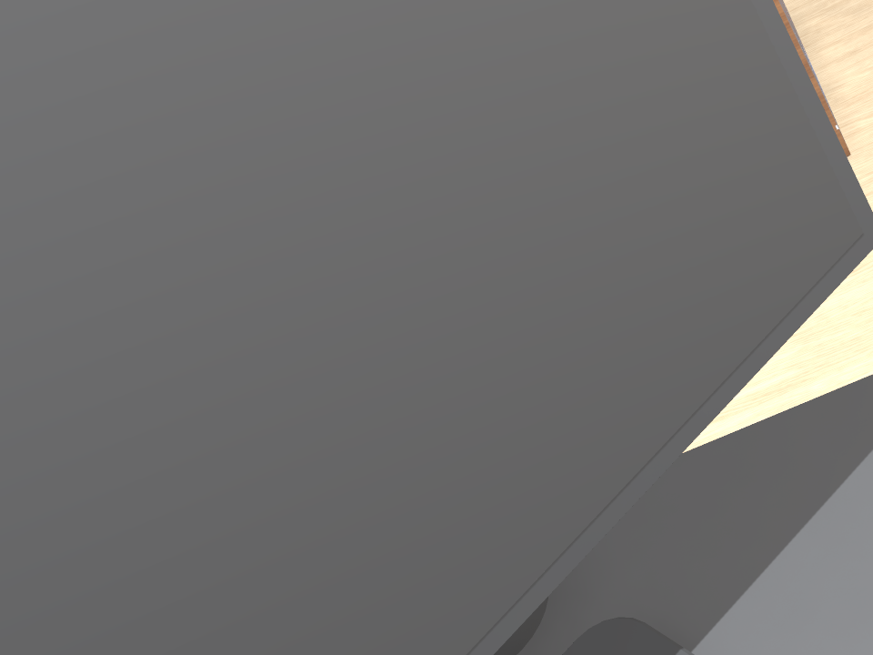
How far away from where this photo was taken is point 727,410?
191.5 centimetres

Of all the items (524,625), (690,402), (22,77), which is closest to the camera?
(22,77)

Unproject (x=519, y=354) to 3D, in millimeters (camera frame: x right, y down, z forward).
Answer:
(31, 10, 602)

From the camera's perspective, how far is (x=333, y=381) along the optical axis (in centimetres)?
56.1

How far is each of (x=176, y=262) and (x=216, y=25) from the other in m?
0.076

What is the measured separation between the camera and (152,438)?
0.529 meters

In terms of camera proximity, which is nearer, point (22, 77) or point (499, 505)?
point (22, 77)

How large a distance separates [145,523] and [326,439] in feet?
0.230

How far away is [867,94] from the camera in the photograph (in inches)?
87.18

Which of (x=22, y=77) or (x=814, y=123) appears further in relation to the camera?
(x=814, y=123)

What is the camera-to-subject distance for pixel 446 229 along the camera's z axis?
0.569 metres

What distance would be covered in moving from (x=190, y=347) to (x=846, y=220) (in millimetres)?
296

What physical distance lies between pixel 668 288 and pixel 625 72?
9.0 centimetres

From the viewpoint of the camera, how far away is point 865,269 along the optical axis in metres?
1.967

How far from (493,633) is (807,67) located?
1552 mm

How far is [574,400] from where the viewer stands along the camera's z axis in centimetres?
62.3

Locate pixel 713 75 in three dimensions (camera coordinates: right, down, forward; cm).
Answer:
(10.5, -9.5, 61.6)

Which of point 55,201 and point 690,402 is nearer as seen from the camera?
point 55,201

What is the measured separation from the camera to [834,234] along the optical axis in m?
0.675

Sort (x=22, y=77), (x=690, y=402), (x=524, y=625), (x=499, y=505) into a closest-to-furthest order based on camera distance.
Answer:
(x=22, y=77) → (x=499, y=505) → (x=690, y=402) → (x=524, y=625)

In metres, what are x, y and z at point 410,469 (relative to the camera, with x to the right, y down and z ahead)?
(-0.009, 0.052, 0.589)

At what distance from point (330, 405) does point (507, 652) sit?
0.937 feet

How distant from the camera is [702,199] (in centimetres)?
63.0
